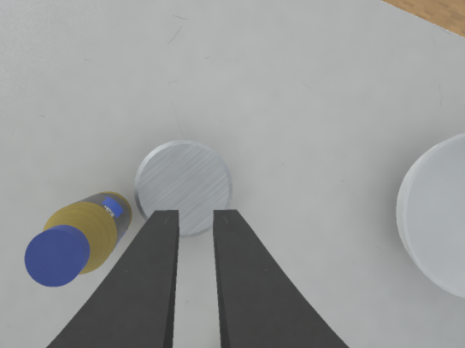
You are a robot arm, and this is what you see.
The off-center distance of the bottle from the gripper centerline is 62 millimetres to the left.
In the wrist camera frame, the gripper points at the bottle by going down.
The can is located 176 millimetres from the end effector's fingertips.
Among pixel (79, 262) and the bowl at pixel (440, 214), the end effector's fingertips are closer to pixel (79, 262).
